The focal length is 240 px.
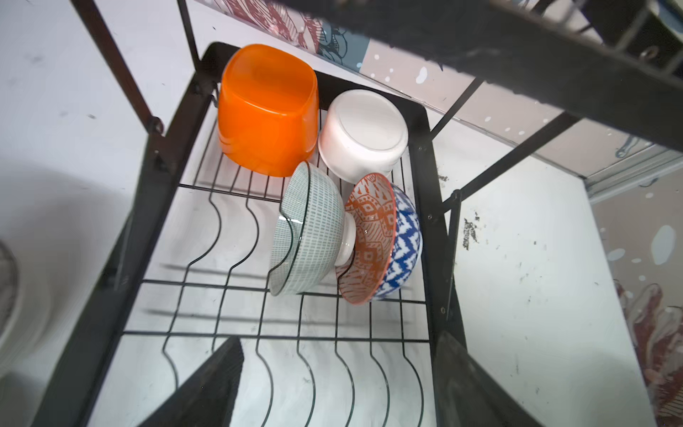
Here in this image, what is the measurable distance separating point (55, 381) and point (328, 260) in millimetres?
175

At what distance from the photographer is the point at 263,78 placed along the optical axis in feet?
0.746

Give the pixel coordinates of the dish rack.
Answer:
(121, 258)

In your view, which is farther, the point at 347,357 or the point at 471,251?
the point at 471,251

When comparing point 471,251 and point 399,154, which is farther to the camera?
point 471,251

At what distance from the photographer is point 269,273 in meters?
0.247

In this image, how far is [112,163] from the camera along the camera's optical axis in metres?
0.259

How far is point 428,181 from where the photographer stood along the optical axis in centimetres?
29.8

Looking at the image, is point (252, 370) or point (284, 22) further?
point (284, 22)

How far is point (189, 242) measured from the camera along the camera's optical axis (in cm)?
24.5

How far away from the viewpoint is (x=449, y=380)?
0.263 feet

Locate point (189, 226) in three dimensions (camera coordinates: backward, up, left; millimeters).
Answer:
(-251, -16, 157)

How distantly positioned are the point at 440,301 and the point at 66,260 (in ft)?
1.151

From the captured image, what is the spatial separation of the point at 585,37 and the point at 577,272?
0.473 m

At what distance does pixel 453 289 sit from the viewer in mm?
232

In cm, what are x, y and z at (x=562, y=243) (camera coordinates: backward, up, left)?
(-40.5, -5.3, -37.7)

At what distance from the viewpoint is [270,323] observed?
234mm

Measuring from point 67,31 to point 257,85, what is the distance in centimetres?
30.7
